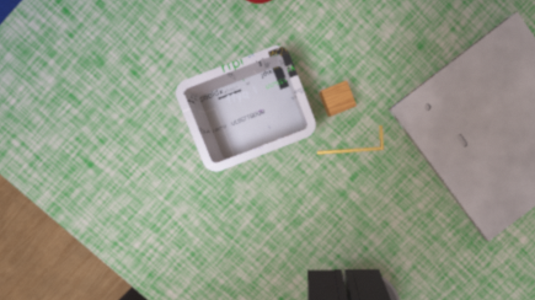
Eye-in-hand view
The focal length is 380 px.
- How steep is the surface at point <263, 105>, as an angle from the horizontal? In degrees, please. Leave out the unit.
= 0
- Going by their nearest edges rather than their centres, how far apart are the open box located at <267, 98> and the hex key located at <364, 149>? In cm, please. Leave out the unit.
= 2.2
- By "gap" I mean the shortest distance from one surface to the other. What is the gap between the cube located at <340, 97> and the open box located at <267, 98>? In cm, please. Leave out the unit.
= 2.1
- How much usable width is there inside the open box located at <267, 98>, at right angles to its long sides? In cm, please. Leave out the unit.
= 7.4
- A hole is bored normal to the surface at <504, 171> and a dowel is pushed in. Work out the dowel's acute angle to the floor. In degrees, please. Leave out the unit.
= 90
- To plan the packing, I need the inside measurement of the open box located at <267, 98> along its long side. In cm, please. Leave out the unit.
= 9.7
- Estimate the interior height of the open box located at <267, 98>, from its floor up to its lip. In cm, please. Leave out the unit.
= 6.4
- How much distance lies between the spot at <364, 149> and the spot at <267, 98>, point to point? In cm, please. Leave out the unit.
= 12.3
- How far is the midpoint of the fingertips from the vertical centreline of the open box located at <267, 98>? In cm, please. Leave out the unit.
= 8.2
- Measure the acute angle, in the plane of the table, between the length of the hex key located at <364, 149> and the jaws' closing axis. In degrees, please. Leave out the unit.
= 3
